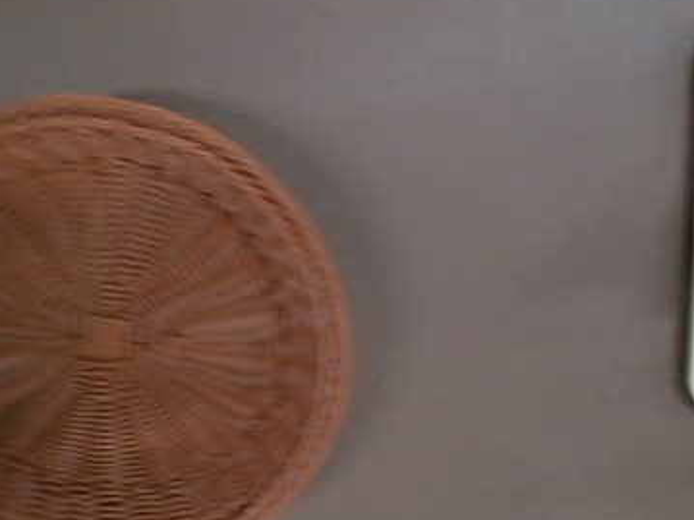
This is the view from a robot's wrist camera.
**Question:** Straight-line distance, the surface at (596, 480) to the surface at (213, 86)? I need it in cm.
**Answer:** 37.5

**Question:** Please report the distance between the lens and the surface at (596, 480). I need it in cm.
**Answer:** 53.4

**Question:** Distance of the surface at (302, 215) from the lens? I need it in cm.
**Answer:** 41.4

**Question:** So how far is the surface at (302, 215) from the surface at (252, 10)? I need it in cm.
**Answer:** 12.6

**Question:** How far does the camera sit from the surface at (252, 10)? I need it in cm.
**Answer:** 44.2

